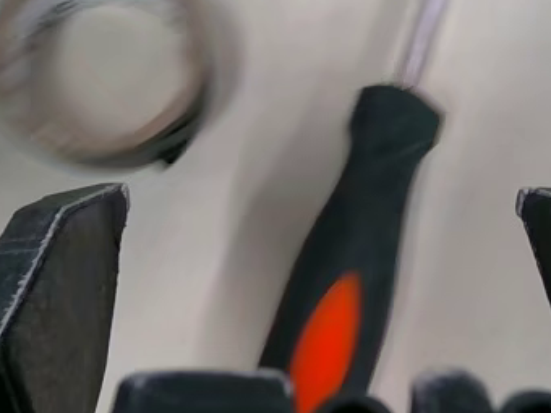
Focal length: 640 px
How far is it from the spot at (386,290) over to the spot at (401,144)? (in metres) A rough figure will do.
It's about 0.03 m.
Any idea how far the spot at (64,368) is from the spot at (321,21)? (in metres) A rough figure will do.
Looks like 0.10 m.
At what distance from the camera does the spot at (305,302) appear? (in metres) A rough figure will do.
The spot at (305,302) sits about 0.13 m away.
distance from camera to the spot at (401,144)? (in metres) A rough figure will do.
0.14 m, roughly.
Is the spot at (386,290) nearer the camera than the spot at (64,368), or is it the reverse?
The spot at (64,368) is in front.
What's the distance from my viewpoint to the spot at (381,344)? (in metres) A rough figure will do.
Estimated at 0.13 m.
